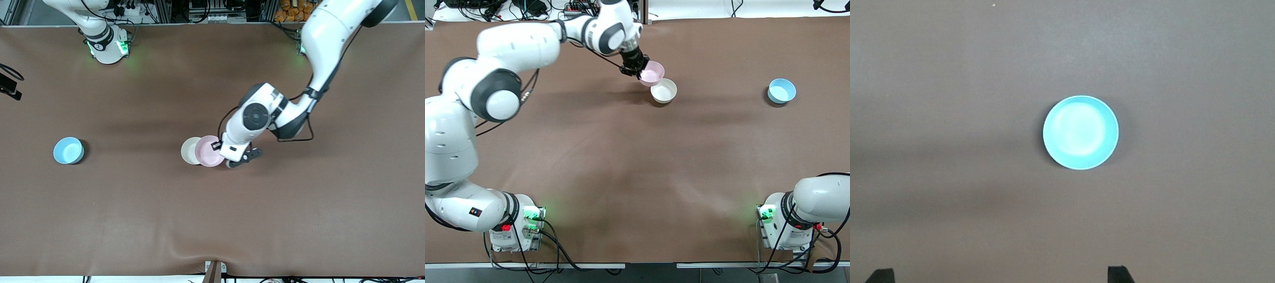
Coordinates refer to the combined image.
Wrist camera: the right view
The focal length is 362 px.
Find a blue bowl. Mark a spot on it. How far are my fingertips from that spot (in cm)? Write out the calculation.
Where the fingertips would meet: at (1002, 273), depth ≈ 16.4 cm
Blue bowl: at (1080, 131), depth ≈ 61.3 cm
Ahead = object depth - fingertip depth = 61.3 - 16.4 = 44.9 cm
Right of the fingertips ≈ 10.4 cm
Down from the fingertips ≈ -7.7 cm
Distance = √(ahead² + right² + down²) = √(44.9² + 10.4² + (-7.7)²) = 46.7 cm
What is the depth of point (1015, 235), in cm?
64.7
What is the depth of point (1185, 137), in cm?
60.7
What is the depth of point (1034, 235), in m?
0.646
